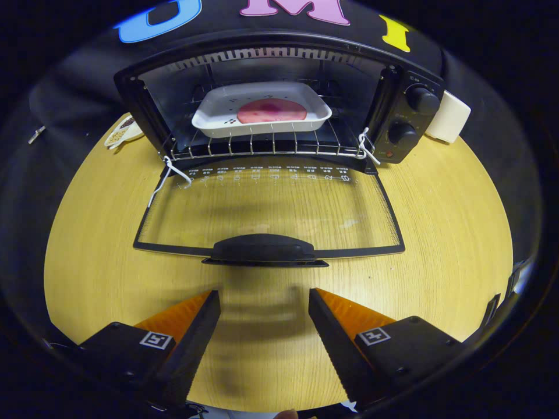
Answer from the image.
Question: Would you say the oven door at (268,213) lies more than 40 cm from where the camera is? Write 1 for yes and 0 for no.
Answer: 0

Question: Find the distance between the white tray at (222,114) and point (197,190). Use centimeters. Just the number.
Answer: 11.7

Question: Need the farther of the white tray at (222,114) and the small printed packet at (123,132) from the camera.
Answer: small printed packet

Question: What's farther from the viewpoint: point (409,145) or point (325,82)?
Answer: point (325,82)

